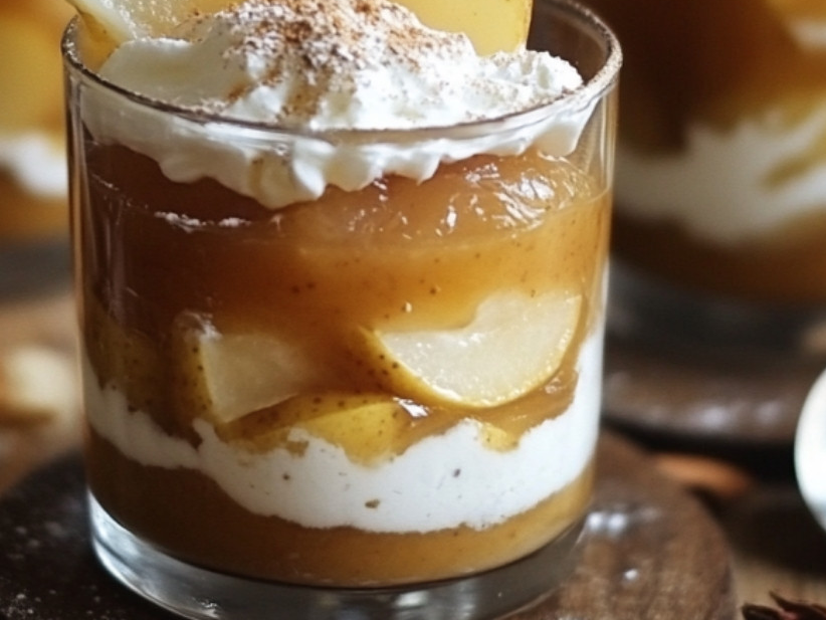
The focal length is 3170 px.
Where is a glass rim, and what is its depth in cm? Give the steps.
Pixel: (394, 133)
Edges: (70, 70), (615, 79)
Apparent size = sqrt((615 - 70)^2 + (79 - 70)^2) = 545 px
Real size ≈ 7.5 cm
Distance = focal length * real size / apparent size = 3170 * 7.5 / 545 = 43.6 cm
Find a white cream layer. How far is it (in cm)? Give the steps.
Pixel: (384, 486)
Edges: (87, 421), (587, 464)
Apparent size = sqrt((587 - 87)^2 + (464 - 421)^2) = 502 px
Real size ≈ 6.9 cm
Distance = focal length * real size / apparent size = 3170 * 6.9 / 502 = 43.6 cm
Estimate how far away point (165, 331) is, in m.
0.437
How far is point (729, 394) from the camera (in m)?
0.558
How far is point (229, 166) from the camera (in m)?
0.424
